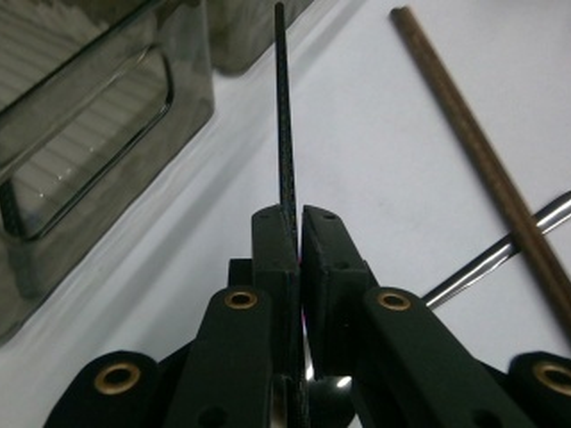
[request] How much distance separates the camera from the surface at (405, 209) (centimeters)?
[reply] I'd say 18.5 cm.
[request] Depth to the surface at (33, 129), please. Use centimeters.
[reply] The camera is 10.4 cm from the surface at (33, 129).
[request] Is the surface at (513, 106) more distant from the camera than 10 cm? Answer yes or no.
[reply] yes
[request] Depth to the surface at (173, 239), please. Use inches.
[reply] Estimated at 6.6 in.
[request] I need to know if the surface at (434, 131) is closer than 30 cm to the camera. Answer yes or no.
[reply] yes
